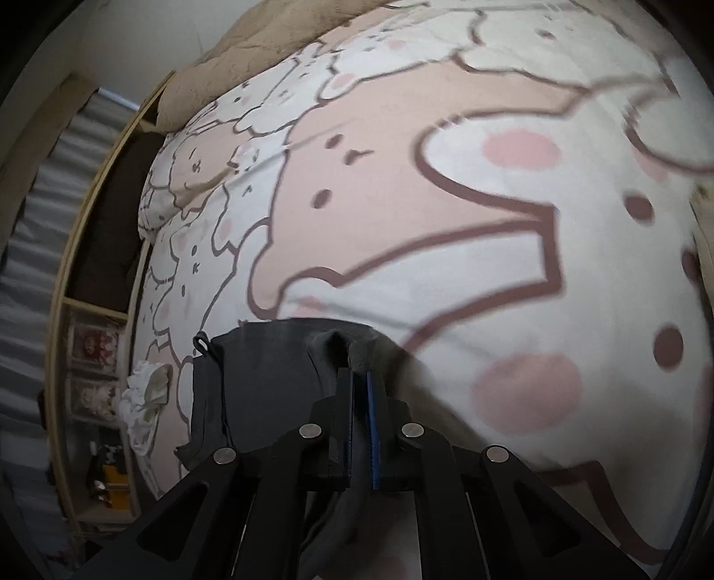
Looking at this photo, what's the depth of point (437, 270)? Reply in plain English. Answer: I'd say 169 millimetres.
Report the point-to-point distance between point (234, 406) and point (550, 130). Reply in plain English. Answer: Looks like 379 millimetres.
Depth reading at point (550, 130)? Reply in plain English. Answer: It's 135 millimetres away.
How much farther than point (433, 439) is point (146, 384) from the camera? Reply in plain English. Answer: Looks like 282 millimetres.
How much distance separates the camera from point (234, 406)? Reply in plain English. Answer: It's roughly 253 millimetres from the lens.
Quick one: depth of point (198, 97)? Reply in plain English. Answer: It's 559 millimetres away.
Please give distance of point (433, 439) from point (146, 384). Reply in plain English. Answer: I'd say 493 millimetres.
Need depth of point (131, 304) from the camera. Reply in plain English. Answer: It's roughly 623 millimetres from the lens.
